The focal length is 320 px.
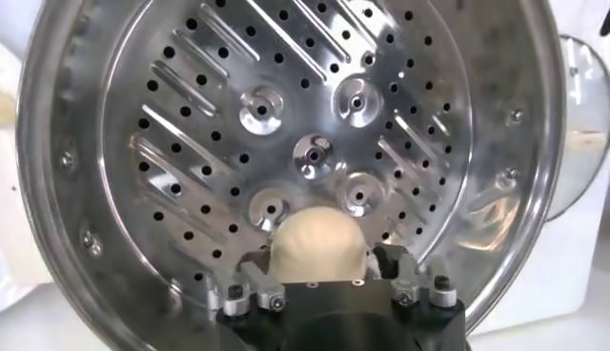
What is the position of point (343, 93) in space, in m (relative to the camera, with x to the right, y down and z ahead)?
(0.027, -0.065, 0.235)

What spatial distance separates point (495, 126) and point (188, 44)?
0.230 meters

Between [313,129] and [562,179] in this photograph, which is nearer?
[313,129]

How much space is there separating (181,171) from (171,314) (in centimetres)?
9.5

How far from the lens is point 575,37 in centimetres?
45.0

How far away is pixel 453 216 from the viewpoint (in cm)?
28.4

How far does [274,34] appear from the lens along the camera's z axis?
0.212 meters

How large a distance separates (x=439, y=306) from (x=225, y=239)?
0.155 m

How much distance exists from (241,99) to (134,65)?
2.63 inches

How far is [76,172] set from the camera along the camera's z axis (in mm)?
165

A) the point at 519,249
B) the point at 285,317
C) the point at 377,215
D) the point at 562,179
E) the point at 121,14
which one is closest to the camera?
the point at 285,317

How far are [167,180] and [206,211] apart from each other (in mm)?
36

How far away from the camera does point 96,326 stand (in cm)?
15.5

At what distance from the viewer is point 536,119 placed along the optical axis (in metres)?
0.205

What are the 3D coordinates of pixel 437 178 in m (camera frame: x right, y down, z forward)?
(0.114, -0.002, 0.275)

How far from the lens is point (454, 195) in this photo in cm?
28.2

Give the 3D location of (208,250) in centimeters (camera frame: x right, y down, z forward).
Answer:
(-7.5, 5.2, 23.6)

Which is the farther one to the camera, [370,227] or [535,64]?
[370,227]

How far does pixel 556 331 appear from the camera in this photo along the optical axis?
538mm

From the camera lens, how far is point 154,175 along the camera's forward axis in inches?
8.37

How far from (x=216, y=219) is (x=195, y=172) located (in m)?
0.039

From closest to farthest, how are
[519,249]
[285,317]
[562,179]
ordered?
[285,317] < [519,249] < [562,179]

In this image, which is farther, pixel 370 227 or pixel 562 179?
pixel 562 179
